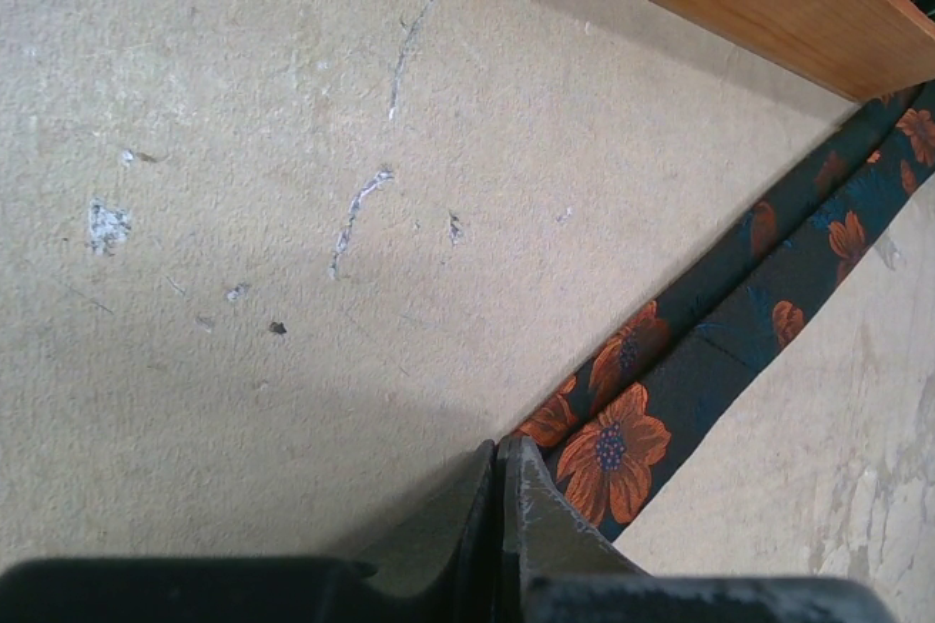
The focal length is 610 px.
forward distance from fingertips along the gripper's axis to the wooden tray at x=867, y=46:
17 cm
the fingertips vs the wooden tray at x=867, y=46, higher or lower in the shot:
lower
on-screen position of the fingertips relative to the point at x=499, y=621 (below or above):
above
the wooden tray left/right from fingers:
14 cm right
